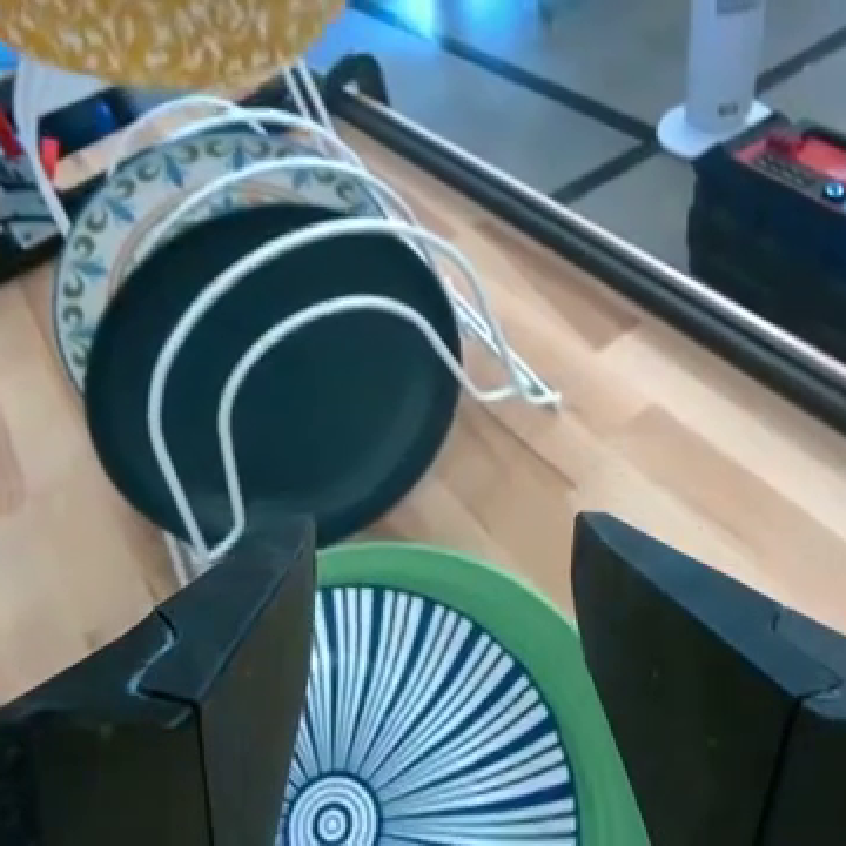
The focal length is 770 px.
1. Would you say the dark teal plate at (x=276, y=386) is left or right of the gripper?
left
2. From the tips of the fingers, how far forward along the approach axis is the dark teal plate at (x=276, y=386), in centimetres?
roughly 26.8cm
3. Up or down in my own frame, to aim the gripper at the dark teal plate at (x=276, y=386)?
down
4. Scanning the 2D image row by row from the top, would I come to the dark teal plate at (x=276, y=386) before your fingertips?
yes
